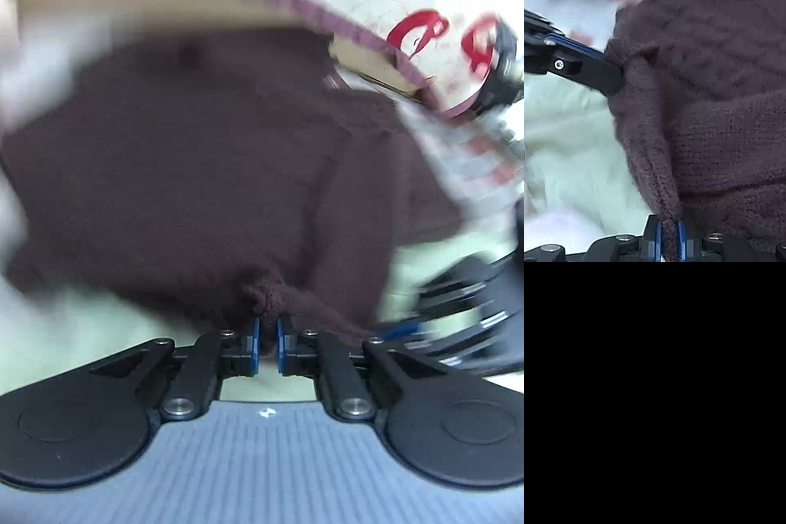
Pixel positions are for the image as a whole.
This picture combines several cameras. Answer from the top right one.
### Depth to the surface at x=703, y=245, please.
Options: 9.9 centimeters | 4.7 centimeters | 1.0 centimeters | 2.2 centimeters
9.9 centimeters

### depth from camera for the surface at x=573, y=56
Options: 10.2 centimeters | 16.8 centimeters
16.8 centimeters

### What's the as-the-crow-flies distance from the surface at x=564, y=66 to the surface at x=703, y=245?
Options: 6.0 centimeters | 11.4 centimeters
11.4 centimeters

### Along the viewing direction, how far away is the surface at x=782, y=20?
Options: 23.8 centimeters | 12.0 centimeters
23.8 centimeters

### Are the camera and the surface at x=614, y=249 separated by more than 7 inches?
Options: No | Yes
No

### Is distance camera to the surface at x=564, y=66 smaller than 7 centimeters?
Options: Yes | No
No

